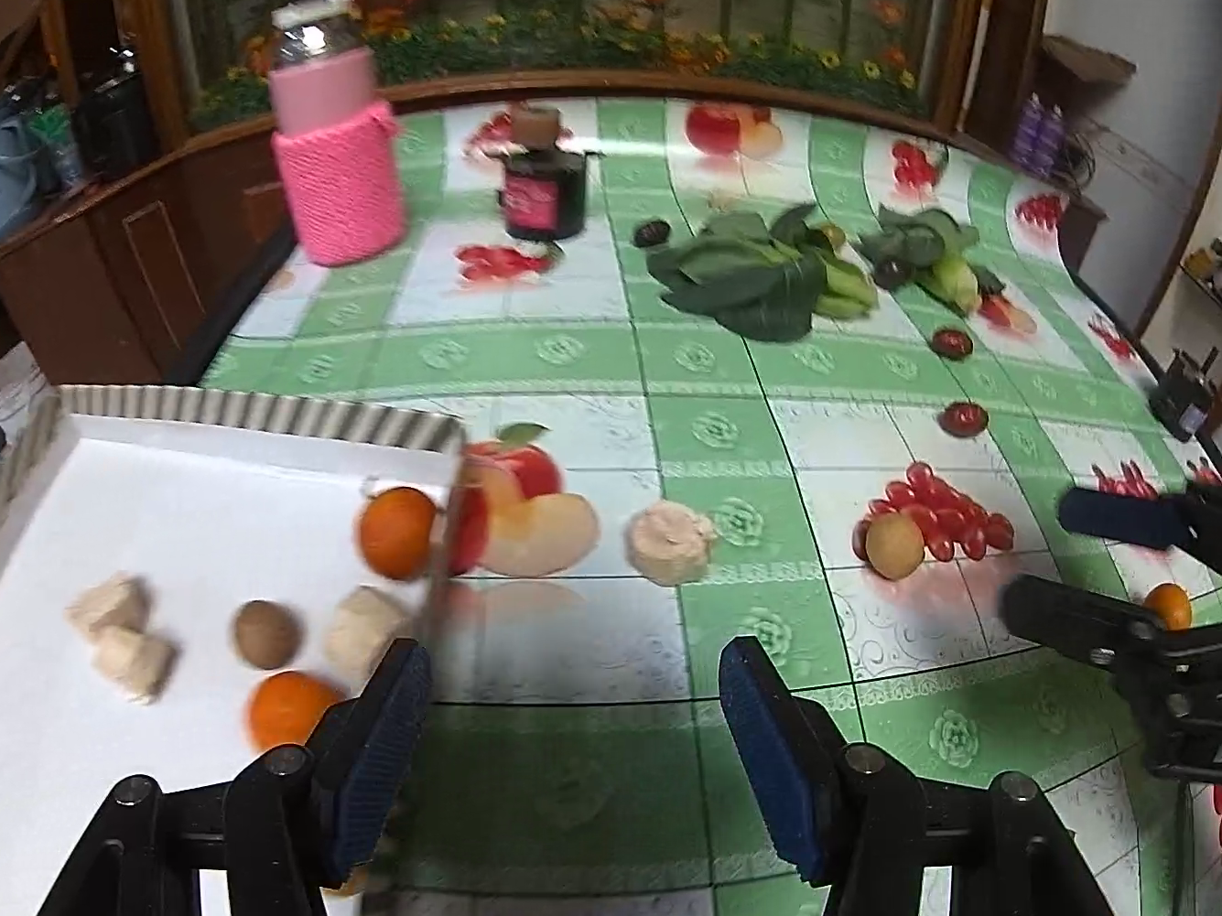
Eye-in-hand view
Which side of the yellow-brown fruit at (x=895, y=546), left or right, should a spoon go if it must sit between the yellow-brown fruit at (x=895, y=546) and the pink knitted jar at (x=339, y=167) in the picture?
left
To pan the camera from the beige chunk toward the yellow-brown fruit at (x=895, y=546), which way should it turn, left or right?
right
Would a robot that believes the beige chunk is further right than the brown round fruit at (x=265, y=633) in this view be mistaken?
no
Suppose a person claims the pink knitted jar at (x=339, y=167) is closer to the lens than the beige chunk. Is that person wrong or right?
wrong
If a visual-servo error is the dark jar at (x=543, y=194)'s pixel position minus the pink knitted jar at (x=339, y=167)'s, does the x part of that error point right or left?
right
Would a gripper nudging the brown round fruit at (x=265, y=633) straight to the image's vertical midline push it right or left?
right
